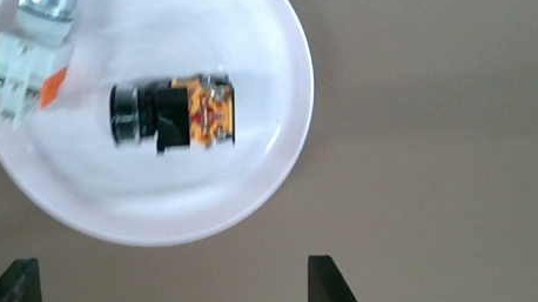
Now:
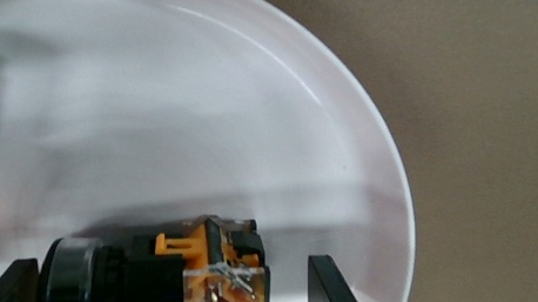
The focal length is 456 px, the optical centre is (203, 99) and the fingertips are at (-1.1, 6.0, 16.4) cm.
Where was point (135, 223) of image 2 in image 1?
[158, 78]
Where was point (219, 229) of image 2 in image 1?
[207, 76]
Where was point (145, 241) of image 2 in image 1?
[165, 82]
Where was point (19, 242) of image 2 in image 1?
[88, 96]
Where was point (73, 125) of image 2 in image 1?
[121, 20]
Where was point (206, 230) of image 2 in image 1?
[199, 77]
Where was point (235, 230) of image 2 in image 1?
[216, 77]
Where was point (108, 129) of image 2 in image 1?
[142, 23]
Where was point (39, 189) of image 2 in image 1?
[101, 62]
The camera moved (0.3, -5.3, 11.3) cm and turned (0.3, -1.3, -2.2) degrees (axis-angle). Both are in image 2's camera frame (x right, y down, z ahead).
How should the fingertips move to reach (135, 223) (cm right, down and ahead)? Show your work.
In image 1: (158, 78)
Lens distortion: small
Without the rotation = (158, 78) rotated by (-0.3, 1.3, 2.2) degrees = (169, 79)
Disparity in y = 79 - 223 = -144 px
Pixels from centre = 79 - 99 = -20 px
Depth = (focal length * move down - pixels from centre * move ahead) / disparity = (456 * (-5.3) - (-20) * 11.3) / (-144) = (-2416.8 - (-226)) / (-144) = -2190.8 / (-144) = 15.2 cm
Right of the camera = (x - centre x) * depth / focal length = (135 - 203) * 15.2 / 456 = -2.3 cm
Down from the camera = (y - centre y) * depth / focal length = (223 - 99) * 15.2 / 456 = 4.1 cm
From the fingertips = (right, down, depth) - fingertips = (-2.3, 4.1, 15.2) - (-1.1, 6.0, 16.4) = (-1.2, -1.9, -1.2) cm
Between the fingers? no
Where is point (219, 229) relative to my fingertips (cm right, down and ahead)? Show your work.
In image 1: (207, 76)
Lens distortion: small
Without the rotation = (207, 76) rotated by (-0.3, 1.3, 2.2) degrees = (218, 79)
Disparity in y = 79 - 229 = -150 px
Pixels from centre = 79 - 99 = -20 px
Depth = (focal length * move down - pixels from centre * move ahead) / disparity = (456 * (-5.3) - (-20) * 11.3) / (-150) = (-2416.8 - (-226)) / (-150) = -2190.8 / (-150) = 14.6 cm
Right of the camera = (x - centre x) * depth / focal length = (219 - 203) * 14.6 / 456 = 0.5 cm
Down from the camera = (y - centre y) * depth / focal length = (229 - 99) * 14.6 / 456 = 4.2 cm
From the fingertips = (right, down, depth) - fingertips = (0.5, 4.2, 14.6) - (-1.1, 6.0, 16.4) = (1.6, -1.8, -1.8) cm
Between the fingers? no
